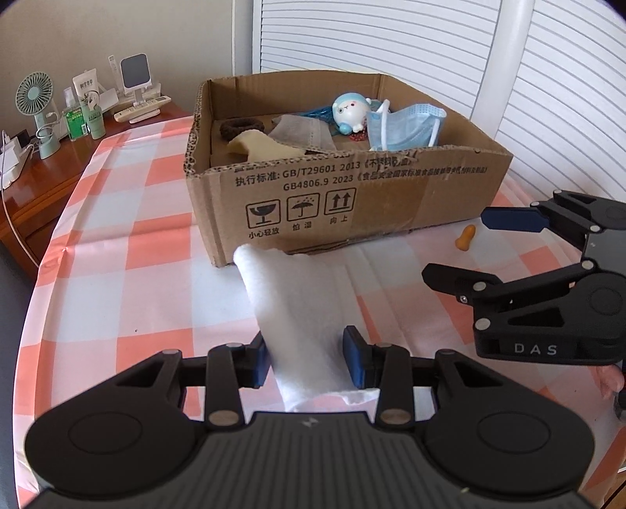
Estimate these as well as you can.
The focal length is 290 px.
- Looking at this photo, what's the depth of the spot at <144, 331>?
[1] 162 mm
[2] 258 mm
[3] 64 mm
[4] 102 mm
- [1]
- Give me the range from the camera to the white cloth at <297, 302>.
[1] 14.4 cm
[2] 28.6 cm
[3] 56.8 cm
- [1]
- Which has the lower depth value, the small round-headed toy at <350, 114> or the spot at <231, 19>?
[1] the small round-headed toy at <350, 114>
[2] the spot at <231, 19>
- [1]
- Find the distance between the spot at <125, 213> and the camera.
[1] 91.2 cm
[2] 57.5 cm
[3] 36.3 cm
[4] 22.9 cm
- [4]
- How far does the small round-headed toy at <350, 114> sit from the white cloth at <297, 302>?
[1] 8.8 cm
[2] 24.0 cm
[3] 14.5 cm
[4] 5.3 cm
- [2]
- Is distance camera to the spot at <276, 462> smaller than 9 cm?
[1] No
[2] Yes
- [2]
